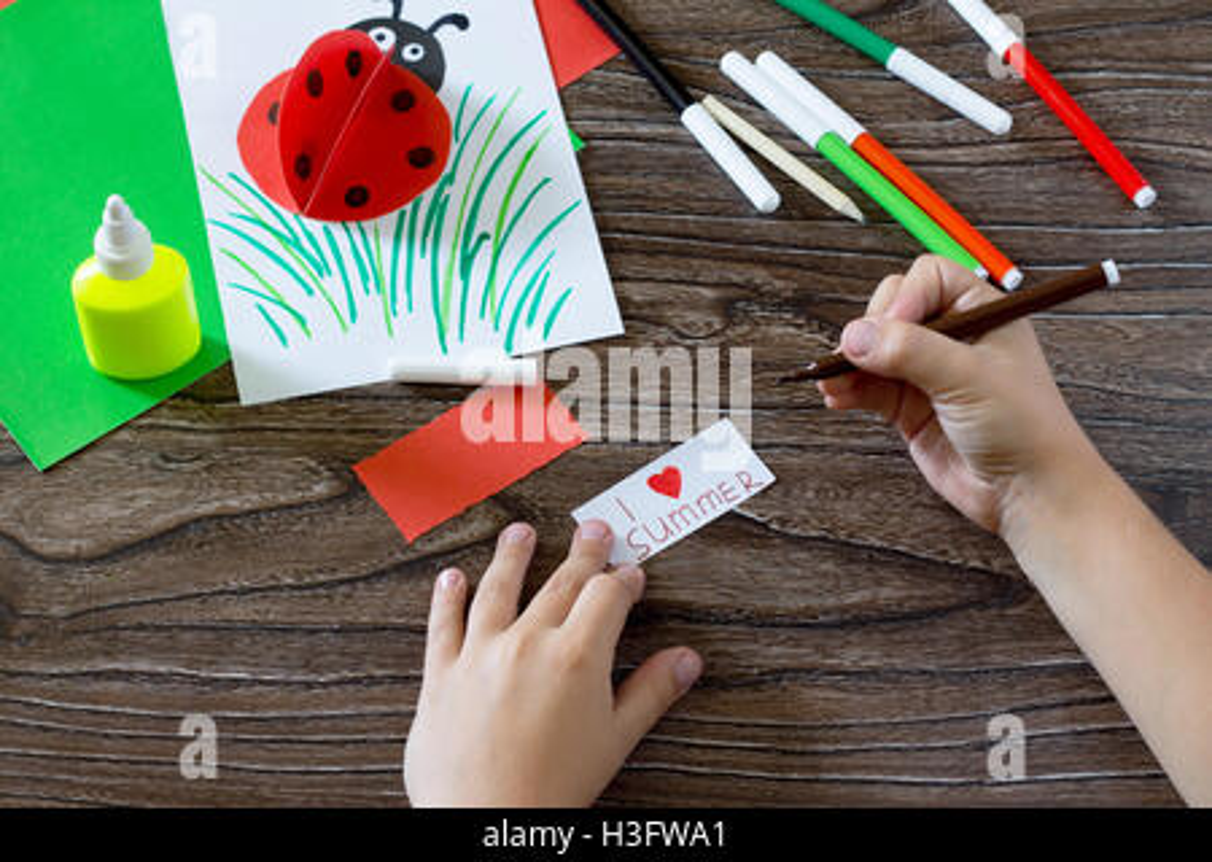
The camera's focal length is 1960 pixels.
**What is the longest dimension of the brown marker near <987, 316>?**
129 mm.

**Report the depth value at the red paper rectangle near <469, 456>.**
744 mm.

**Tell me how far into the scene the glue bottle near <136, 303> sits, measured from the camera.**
719 mm.

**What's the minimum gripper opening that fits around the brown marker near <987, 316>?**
9 mm.

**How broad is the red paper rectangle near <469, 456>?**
35 mm.

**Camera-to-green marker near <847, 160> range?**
799 mm.

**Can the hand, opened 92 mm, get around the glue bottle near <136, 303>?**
Yes.

